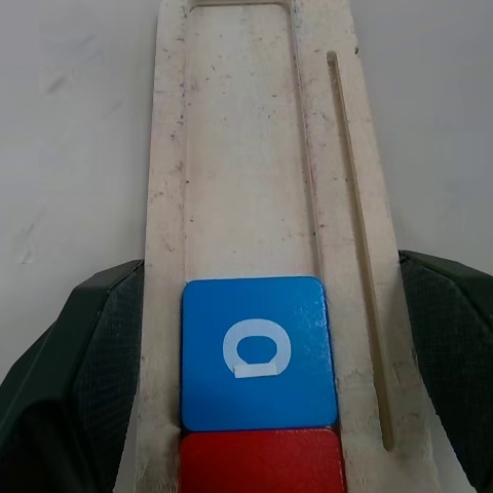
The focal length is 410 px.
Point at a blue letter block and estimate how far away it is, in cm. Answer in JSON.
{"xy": [260, 352], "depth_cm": 8.7}
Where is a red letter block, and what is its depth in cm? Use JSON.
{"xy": [262, 461], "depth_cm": 7.8}
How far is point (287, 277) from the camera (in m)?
0.093
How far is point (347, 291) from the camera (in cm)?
9.6
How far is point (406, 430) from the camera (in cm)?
8.3
